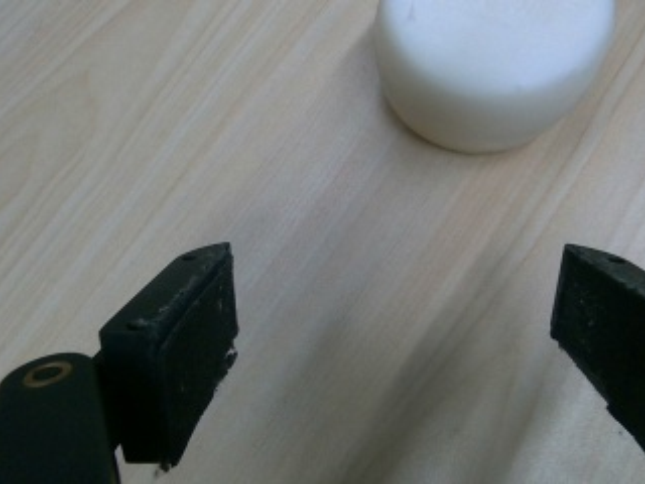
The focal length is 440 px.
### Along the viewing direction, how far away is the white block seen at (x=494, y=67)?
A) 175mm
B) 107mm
B

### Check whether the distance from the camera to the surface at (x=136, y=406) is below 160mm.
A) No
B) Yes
B

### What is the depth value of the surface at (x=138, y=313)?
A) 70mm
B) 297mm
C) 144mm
A

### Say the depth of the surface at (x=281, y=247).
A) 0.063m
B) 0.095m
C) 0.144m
C

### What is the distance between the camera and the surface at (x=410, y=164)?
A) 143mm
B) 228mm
A

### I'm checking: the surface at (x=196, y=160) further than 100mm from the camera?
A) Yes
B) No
A

